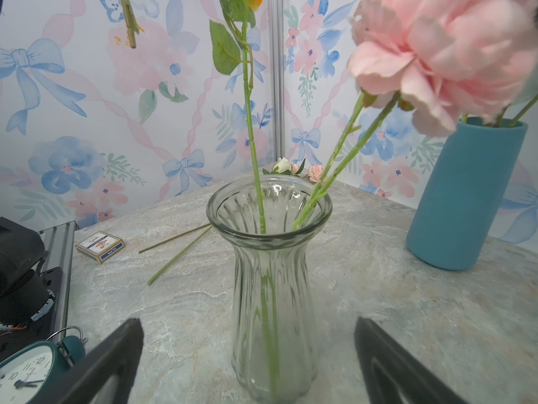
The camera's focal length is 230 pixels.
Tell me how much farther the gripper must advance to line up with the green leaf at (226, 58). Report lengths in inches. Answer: 7 inches from the fingertips.
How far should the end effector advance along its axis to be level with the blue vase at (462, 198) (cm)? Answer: Estimated 23 centimeters.
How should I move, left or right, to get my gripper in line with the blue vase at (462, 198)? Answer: That's right.
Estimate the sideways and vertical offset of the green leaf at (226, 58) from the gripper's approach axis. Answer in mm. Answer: The gripper should go 16 millimeters to the left and 103 millimeters up.
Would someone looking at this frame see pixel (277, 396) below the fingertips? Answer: Yes.
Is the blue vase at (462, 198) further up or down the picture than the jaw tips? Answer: The blue vase at (462, 198) is further up in the picture.
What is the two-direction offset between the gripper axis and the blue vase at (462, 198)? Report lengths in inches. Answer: Aligning the claw with the blue vase at (462, 198) in gripper coordinates takes 12 inches to the right and 2 inches down.
